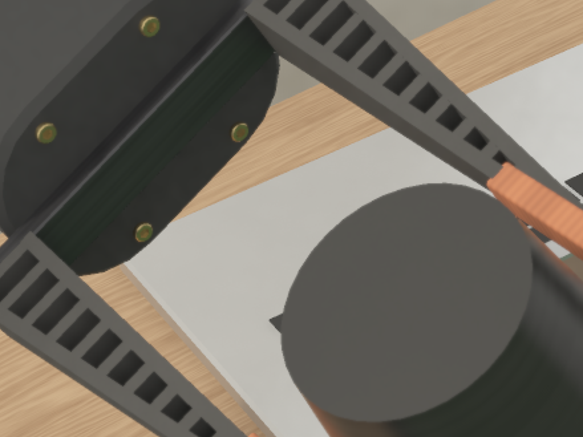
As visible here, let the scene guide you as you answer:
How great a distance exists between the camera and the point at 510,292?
30.3 centimetres

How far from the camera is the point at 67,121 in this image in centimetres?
41.9

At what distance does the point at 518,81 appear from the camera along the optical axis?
3.190ft

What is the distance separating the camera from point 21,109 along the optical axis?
41.4cm

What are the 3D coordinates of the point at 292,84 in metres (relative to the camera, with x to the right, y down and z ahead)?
(0.001, -0.087, 1.183)

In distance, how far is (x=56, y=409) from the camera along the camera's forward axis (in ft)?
2.70

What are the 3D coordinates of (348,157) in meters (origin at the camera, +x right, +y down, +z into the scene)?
(0.029, -0.031, 0.932)

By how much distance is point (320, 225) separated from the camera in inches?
35.09

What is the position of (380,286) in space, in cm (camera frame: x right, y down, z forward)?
(1.5, 1.2, 31.7)

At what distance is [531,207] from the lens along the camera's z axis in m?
0.36

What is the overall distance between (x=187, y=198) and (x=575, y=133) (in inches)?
20.24

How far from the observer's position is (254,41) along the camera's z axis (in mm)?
432

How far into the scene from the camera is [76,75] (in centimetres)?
41.5
